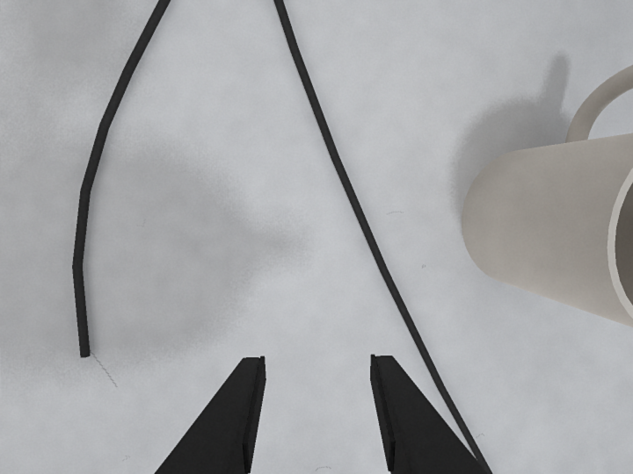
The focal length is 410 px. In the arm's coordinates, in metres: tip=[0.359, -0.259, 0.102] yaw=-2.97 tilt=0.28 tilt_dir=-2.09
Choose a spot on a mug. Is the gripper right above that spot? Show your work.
Mug: at (561, 215)
Where the gripper would land: (280, 284)
Error right in the picture ≈ 0.103 m
Error up in the picture ≈ 0.038 m
Picture right, in the arm's axes = (cos(yaw), sin(yaw)) = (cos(-2.97), sin(-2.97)) = (-0.985, -0.171)
Picture up, in the arm's axes = (-sin(yaw), cos(yaw)) = (0.171, -0.985)
Move = error right × picture right + error up × picture up = 0.103 × (-0.985, -0.171) + 0.038 × (0.171, -0.985) = (-0.095, -0.055) m
Goal = tip + move = (0.359, -0.259) + (-0.095, -0.055) = (0.264, -0.314) m
Length of the move = √((-0.095)² + (-0.055)²) = 0.110 m
Lined up (within 0.02 m)? 0.110 ≥ 0.02, so no
